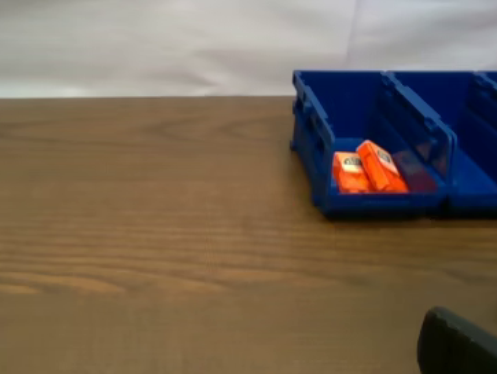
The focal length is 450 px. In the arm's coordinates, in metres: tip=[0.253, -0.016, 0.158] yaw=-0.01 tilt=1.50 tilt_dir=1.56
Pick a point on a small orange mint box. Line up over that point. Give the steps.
Small orange mint box: pixel (386, 179)
Spot straight below the gripper: below the image
Offset right in the image ≈ 0.152 m
Offset up in the image ≈ 0.273 m
Image right, in the arm's axes = (cos(yaw), sin(yaw)) = (cos(-0.01), sin(-0.01)) = (1.000, -0.010)
Image up, in the arm's axes = (-sin(yaw), cos(yaw)) = (0.010, 1.000)
Move = offset right · image right + offset up · image up = 0.152 · (1.000, -0.010) + 0.273 · (0.010, 1.000) = (0.155, 0.271) m
Goal = tip + move = (0.253, -0.016) + (0.155, 0.271) = (0.408, 0.255) m
Distance to move = √(0.155² + 0.271²) = 0.312 m
Lined up before the move (within 0.02 m)? 0.312 ≥ 0.02, so no
